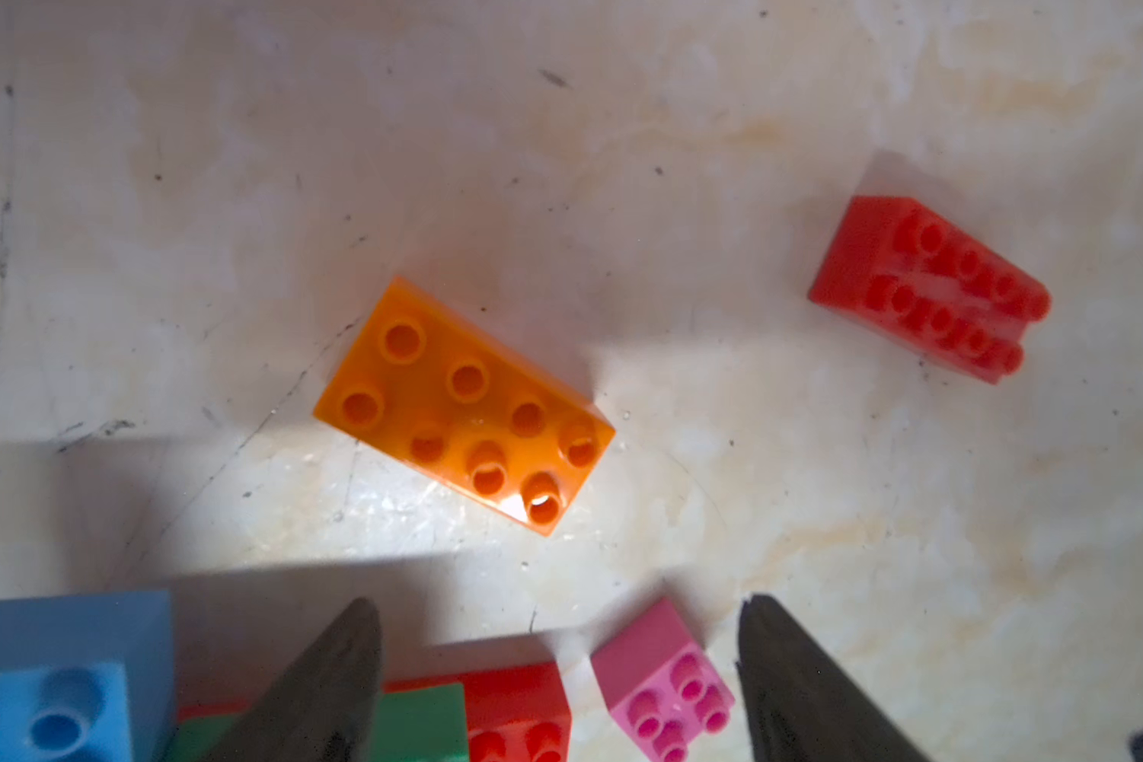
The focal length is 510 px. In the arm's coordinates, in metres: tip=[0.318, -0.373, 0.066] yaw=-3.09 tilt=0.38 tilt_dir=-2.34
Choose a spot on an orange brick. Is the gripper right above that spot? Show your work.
Orange brick: at (431, 393)
Going straight down, the gripper lands at: (523, 534)
Gap right in the picture ≈ -0.019 m
Gap up in the picture ≈ 0.034 m
Picture right, in the arm's axes = (cos(yaw), sin(yaw)) = (cos(-3.09), sin(-3.09)) = (-0.999, -0.052)
Picture up, in the arm's axes = (-sin(yaw), cos(yaw)) = (0.052, -0.999)
Move = gap right × picture right + gap up × picture up = -0.019 × (-0.999, -0.052) + 0.034 × (0.052, -0.999) = (0.021, -0.033) m
New position = tip + move = (0.318, -0.373) + (0.021, -0.033) = (0.339, -0.406) m
Distance to move = √(0.021² + (-0.033)²) = 0.039 m
Lined up (within 0.02 m)? 0.039 ≥ 0.02, so no
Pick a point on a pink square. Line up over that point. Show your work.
Pink square: at (669, 700)
Going straight down, the gripper lands at: (523, 534)
Gap right in the picture ≈ 0.046 m
Gap up in the picture ≈ -0.063 m
Picture right, in the arm's axes = (cos(yaw), sin(yaw)) = (cos(-3.09), sin(-3.09)) = (-0.999, -0.052)
Picture up, in the arm's axes = (-sin(yaw), cos(yaw)) = (0.052, -0.999)
Move = gap right × picture right + gap up × picture up = 0.046 × (-0.999, -0.052) + (-0.063) × (0.052, -0.999) = (-0.049, 0.061) m
New position = tip + move = (0.318, -0.373) + (-0.049, 0.061) = (0.269, -0.312) m
Distance to move = √((-0.049)² + 0.061²) = 0.078 m
Lined up before moving (within 0.02 m)? 0.078 ≥ 0.02, so no
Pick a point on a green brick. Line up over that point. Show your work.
Green brick: at (421, 729)
Going straight down, the gripper lands at: (523, 534)
Gap right in the picture ≈ -0.026 m
Gap up in the picture ≈ -0.043 m
Picture right, in the arm's axes = (cos(yaw), sin(yaw)) = (cos(-3.09), sin(-3.09)) = (-0.999, -0.052)
Picture up, in the arm's axes = (-sin(yaw), cos(yaw)) = (0.052, -0.999)
Move = gap right × picture right + gap up × picture up = -0.026 × (-0.999, -0.052) + (-0.043) × (0.052, -0.999) = (0.024, 0.044) m
New position = tip + move = (0.318, -0.373) + (0.024, 0.044) = (0.342, -0.329) m
Distance to move = √(0.024² + 0.044²) = 0.050 m
Lined up before moving (within 0.02 m)? 0.050 ≥ 0.02, so no
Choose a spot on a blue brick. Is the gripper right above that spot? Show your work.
Blue brick: at (40, 700)
Going straight down, the gripper lands at: (523, 534)
Gap right in the picture ≈ -0.090 m
Gap up in the picture ≈ -0.007 m
Picture right, in the arm's axes = (cos(yaw), sin(yaw)) = (cos(-3.09), sin(-3.09)) = (-0.999, -0.052)
Picture up, in the arm's axes = (-sin(yaw), cos(yaw)) = (0.052, -0.999)
Move = gap right × picture right + gap up × picture up = -0.090 × (-0.999, -0.052) + (-0.007) × (0.052, -0.999) = (0.090, 0.012) m
New position = tip + move = (0.318, -0.373) + (0.090, 0.012) = (0.408, -0.361) m
Distance to move = √(0.090² + 0.012²) = 0.091 m
Lined up (within 0.02 m)? 0.091 ≥ 0.02, so no
